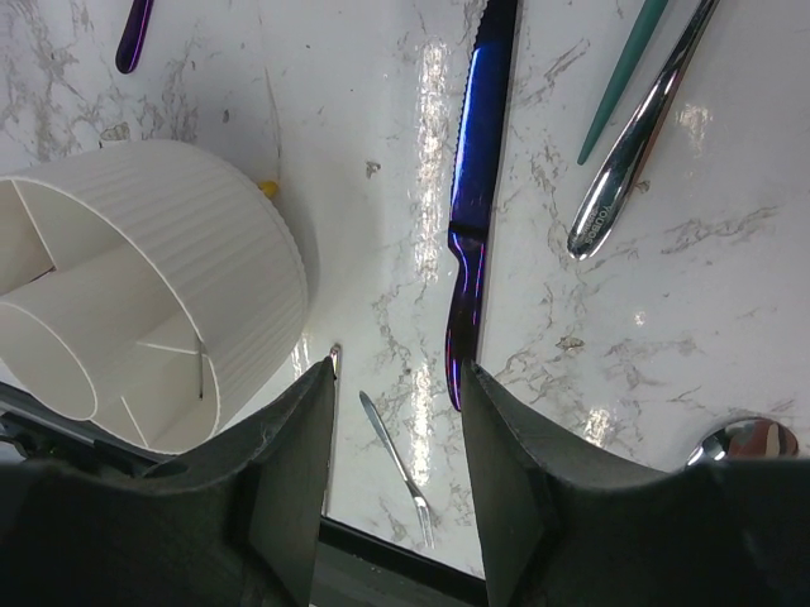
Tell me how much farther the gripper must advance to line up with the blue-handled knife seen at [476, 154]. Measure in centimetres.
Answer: 10.4cm
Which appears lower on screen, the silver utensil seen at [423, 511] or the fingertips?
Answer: the silver utensil seen at [423, 511]
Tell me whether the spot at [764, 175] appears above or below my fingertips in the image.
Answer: above
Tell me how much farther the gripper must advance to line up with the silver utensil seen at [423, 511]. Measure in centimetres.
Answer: 3.6cm
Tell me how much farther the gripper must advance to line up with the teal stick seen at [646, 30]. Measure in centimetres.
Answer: 9.7cm
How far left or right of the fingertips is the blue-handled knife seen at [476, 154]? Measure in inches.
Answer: 1.3in right
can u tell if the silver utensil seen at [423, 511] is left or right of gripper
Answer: right
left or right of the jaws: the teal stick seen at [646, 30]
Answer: right
